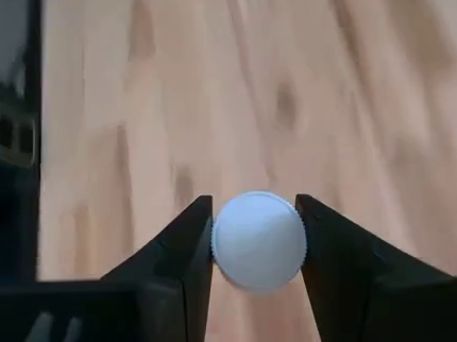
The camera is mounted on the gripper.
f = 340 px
Would a 0.04 m slot accommodate the white cap near (257, 231) widthwise?
yes
